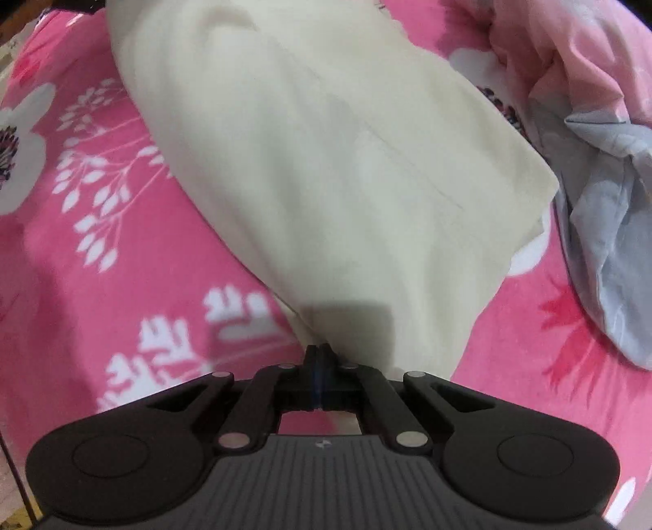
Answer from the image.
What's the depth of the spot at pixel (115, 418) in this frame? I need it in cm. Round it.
around 5 centimetres
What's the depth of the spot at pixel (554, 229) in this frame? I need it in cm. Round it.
around 21 centimetres
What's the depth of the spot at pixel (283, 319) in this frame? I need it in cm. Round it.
around 17 centimetres
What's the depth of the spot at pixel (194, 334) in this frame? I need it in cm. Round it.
around 17 centimetres
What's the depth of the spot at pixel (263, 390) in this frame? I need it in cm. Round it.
around 8 centimetres
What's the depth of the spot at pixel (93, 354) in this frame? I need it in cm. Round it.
around 16 centimetres
